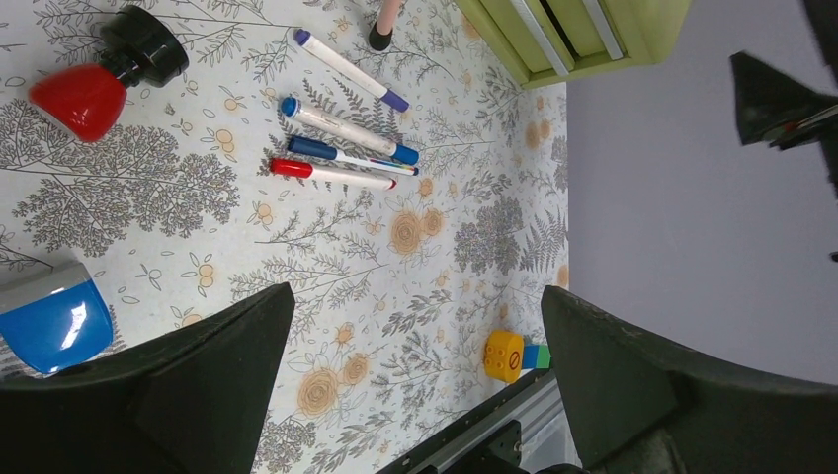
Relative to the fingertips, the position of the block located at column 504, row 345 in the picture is lower.
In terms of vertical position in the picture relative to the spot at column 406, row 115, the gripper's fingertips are further down.
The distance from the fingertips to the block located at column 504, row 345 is 42 cm.
